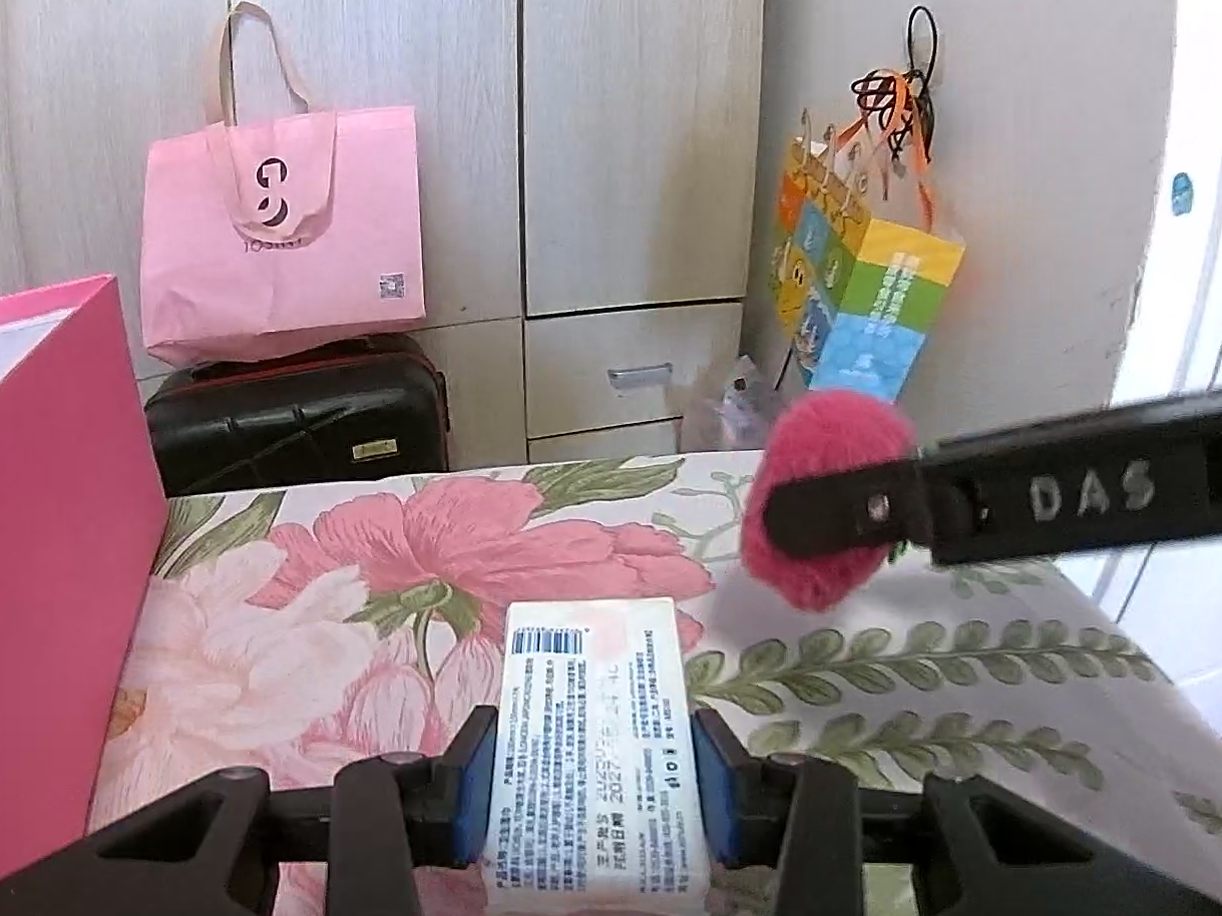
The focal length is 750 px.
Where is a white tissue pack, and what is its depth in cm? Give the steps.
Position in the image: (591, 745)
Endpoints: (495, 763), (695, 763)
Span in the image = 695 - 495 = 200 px
Actual span: about 3.6 cm
Depth = focal length * actual span / span in the image = 750 * 3.6 / 200 = 13.5 cm
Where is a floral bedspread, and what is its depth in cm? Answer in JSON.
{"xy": [401, 554], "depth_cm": 27.5}
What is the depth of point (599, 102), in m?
0.835
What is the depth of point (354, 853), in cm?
7.4
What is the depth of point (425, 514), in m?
0.297
